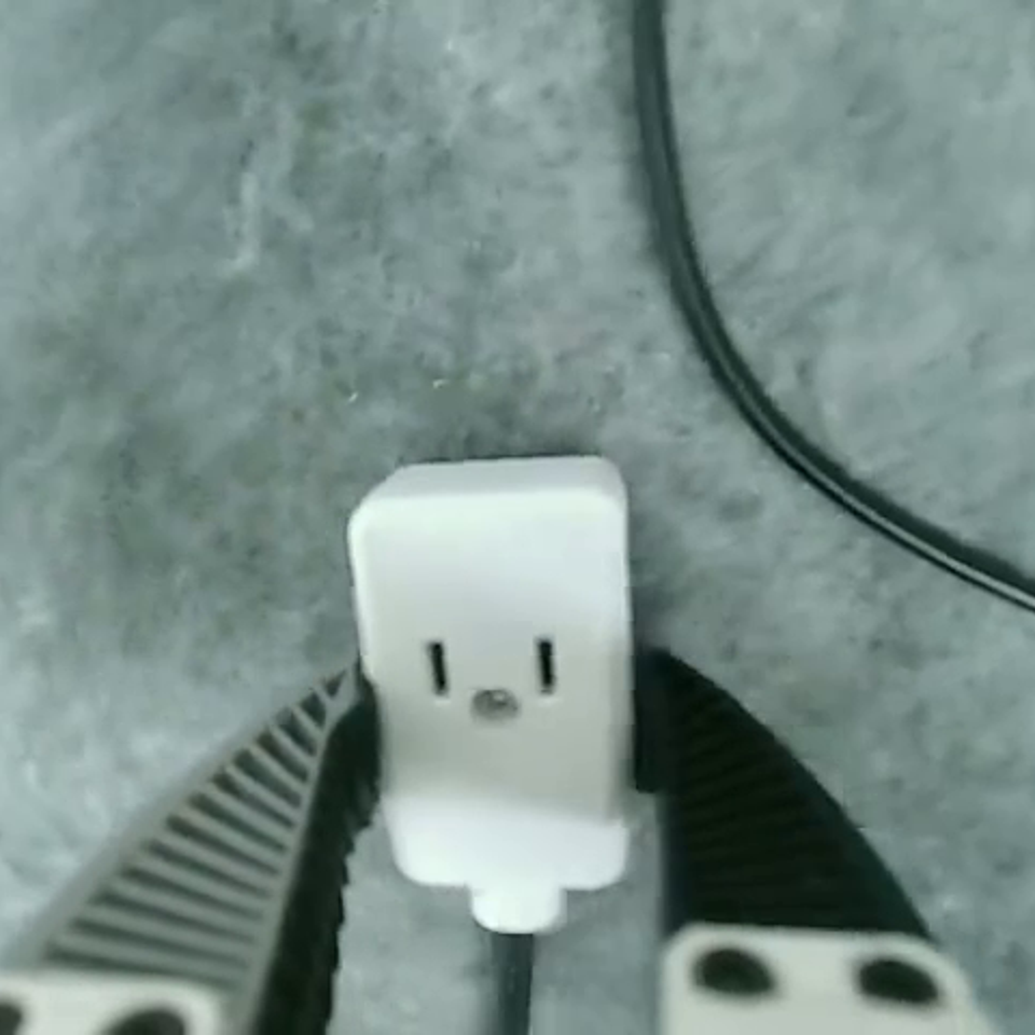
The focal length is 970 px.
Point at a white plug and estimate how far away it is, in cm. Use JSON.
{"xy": [490, 561], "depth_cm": 10.5}
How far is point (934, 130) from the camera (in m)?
0.107
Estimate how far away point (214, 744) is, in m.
0.140
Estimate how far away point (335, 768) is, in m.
0.103
